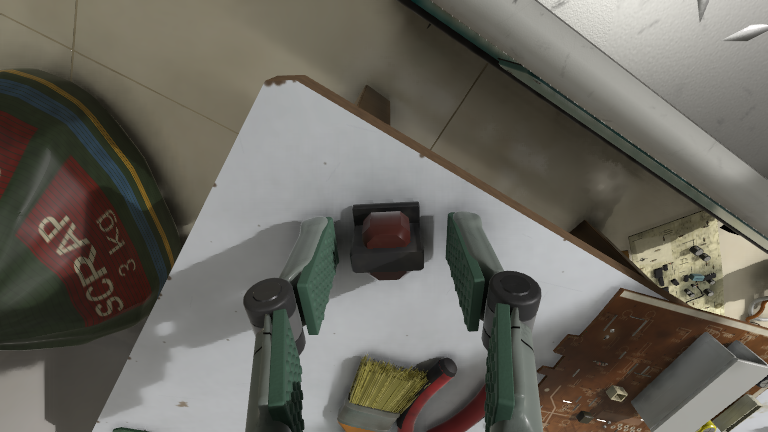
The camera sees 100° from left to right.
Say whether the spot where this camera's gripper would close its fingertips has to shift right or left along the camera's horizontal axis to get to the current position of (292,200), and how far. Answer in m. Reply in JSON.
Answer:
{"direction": "left", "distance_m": 0.045}

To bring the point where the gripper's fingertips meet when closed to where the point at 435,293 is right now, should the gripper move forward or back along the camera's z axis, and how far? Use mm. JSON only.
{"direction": "forward", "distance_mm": 40}

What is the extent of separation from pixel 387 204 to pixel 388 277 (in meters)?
0.032

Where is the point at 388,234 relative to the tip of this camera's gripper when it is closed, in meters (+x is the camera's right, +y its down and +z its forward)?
(-0.001, -0.009, -0.006)

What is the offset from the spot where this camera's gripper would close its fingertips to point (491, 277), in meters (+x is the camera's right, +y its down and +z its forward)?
(0.032, 0.004, -0.029)

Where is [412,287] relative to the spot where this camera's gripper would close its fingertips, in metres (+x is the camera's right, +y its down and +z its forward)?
(0.012, 0.022, 0.038)

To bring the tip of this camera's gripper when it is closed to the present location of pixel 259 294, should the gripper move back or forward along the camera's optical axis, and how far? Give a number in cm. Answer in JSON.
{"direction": "back", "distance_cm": 3.6}

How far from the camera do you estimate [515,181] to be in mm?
425

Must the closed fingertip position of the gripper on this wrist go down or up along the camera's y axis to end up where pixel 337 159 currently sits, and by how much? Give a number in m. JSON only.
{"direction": "up", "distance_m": 0.040}

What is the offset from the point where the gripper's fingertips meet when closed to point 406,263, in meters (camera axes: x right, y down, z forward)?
(0.006, 0.003, -0.003)

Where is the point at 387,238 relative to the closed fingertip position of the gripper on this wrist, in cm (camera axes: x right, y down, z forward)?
(-0.2, -0.7, -0.5)

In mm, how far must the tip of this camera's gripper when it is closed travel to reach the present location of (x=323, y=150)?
52

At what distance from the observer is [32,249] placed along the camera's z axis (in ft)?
0.983

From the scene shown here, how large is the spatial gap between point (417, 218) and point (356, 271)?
36 millimetres

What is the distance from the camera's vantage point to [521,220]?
0.152 m

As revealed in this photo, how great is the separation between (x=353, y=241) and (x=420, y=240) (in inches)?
1.11

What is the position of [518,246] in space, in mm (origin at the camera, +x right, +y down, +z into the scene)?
(66, 15, 159)

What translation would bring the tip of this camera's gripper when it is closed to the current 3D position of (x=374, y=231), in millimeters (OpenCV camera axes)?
(-7, -10, -5)

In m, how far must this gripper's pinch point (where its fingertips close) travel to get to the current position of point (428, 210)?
0.029

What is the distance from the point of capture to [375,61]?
1.169 ft
